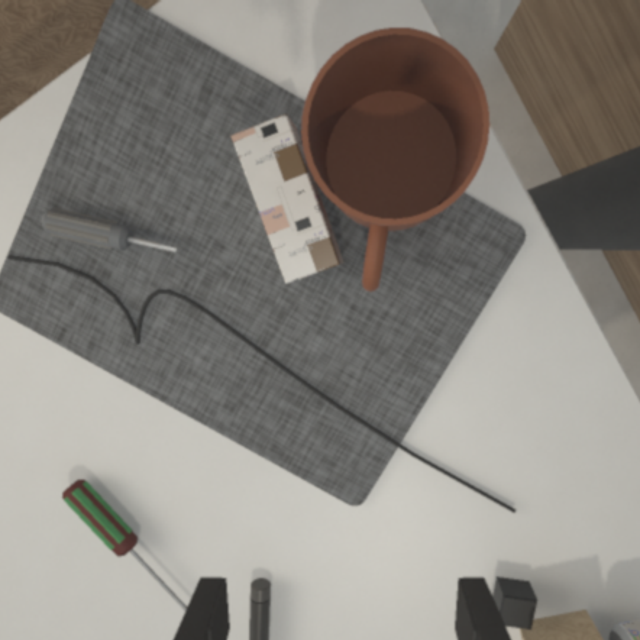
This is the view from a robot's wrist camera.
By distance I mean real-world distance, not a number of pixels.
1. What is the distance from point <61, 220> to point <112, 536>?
22.5 cm
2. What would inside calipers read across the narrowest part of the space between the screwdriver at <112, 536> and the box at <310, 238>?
21.6 cm
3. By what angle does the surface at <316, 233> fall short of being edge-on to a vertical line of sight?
90 deg
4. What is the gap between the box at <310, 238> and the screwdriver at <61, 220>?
6.6 cm
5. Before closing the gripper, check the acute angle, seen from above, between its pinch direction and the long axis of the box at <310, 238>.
70 deg
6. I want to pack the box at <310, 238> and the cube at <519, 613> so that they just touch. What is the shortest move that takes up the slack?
25.5 cm
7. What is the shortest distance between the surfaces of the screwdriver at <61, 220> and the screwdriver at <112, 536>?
17.2 cm
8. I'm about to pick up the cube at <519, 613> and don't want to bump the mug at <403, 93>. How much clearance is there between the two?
23.5 cm
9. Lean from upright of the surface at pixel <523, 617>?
90 deg
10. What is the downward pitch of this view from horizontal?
80 deg
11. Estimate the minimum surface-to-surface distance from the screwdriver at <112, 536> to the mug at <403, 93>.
25.5 cm
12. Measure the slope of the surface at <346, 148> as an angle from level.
0 deg
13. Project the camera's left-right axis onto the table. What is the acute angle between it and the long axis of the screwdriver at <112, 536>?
50 deg
